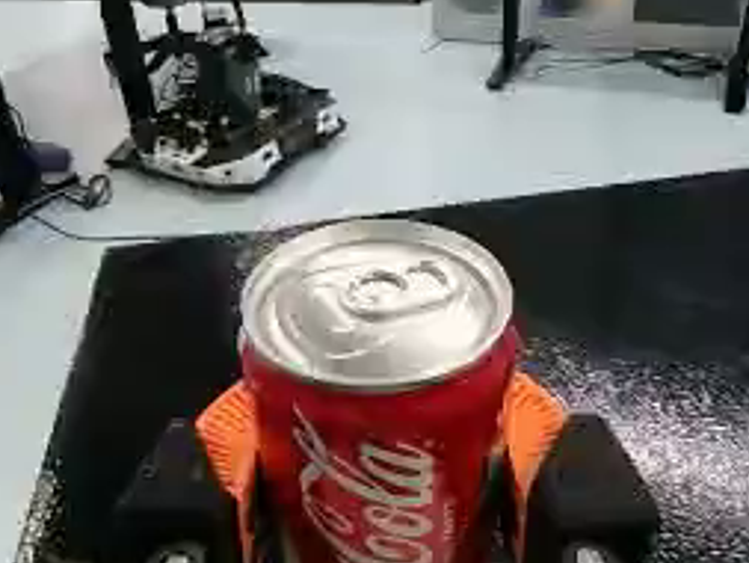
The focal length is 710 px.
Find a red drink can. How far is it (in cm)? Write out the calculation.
Pixel: (380, 525)
Edges: (262, 462), (495, 436)
Apparent size = √((495 − 262)² + (462 − 436)²) = 234 px
Actual size ≈ 5.0 cm
Depth = focal length × actual size ÷ apparent size = 710 × 5.0 ÷ 234 = 15.2 cm
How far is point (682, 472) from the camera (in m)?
0.279
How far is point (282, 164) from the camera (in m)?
2.315
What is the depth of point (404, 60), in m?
3.128
